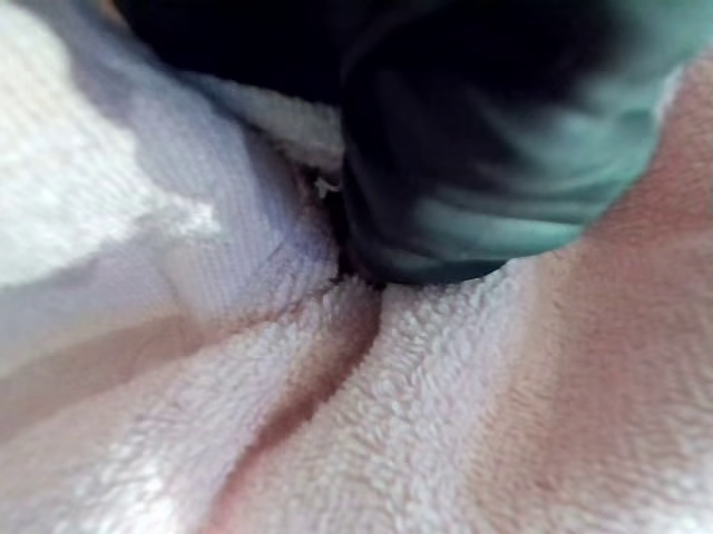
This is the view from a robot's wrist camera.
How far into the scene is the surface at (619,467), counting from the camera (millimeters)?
63 mm

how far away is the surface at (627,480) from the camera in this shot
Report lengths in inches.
2.4 in

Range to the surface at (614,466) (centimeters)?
6.3 cm

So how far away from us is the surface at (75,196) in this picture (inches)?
2.9 in

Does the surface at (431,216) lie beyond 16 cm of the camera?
no

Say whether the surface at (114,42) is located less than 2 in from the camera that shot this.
no

